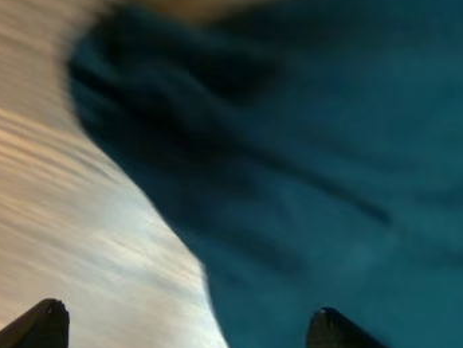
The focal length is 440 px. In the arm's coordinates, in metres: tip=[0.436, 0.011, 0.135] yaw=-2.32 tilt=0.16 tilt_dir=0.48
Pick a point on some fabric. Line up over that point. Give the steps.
Fabric: at (360, 135)
Going straight down, the gripper lands at: (232, 130)
Offset right in the image ≈ 0.062 m
Offset up in the image ≈ 0.002 m
Image right, in the arm's axes = (cos(yaw), sin(yaw)) = (cos(-2.32), sin(-2.32)) = (-0.681, -0.732)
Image up, in the arm's axes = (-sin(yaw), cos(yaw)) = (0.732, -0.681)
Move = offset right · image right + offset up · image up = 0.062 · (-0.681, -0.732) + 0.002 · (0.732, -0.681) = (-0.041, -0.047) m
Goal = tip + move = (0.436, 0.011) + (-0.041, -0.047) = (0.395, -0.036) m
Distance to move = √((-0.041)² + (-0.047)²) = 0.062 m
Lined up to begin with (within 0.02 m)? 0.062 ≥ 0.02, so no
